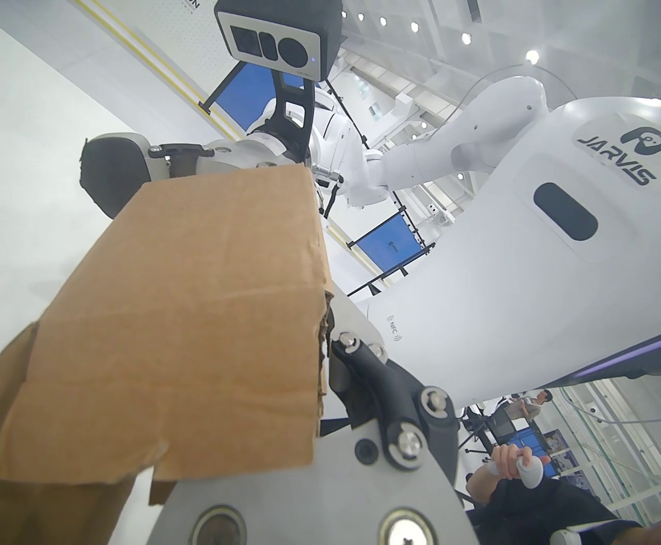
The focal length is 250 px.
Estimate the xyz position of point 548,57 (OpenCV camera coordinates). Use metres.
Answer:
(3.049, -2.884, 2.829)

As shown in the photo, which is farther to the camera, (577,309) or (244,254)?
(577,309)

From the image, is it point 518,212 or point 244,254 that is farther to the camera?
point 518,212

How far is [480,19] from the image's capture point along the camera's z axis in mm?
3189

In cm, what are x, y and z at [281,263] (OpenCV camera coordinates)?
(-1.0, -0.4, 6.8)

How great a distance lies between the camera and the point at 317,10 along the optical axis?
0.383 feet

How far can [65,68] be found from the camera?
4.220 feet

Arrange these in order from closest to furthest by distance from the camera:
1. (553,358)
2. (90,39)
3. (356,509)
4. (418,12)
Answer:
1. (356,509)
2. (553,358)
3. (90,39)
4. (418,12)

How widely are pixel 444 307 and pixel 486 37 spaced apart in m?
5.293

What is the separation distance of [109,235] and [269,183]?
0.063 m

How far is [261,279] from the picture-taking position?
0.065 metres

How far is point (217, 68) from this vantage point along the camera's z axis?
2262mm

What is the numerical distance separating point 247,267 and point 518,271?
0.944 feet

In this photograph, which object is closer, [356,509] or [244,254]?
[356,509]

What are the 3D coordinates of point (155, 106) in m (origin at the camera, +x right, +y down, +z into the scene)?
(-1.277, -1.353, 1.863)

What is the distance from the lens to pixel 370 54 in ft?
17.417

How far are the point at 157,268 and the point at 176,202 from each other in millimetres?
40

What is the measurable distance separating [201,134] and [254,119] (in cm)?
72.3

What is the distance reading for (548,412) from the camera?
12.959 ft

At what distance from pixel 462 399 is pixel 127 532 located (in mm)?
383

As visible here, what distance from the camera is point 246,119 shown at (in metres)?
2.649

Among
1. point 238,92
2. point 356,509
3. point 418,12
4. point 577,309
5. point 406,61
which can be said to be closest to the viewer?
point 356,509

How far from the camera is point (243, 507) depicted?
46 millimetres
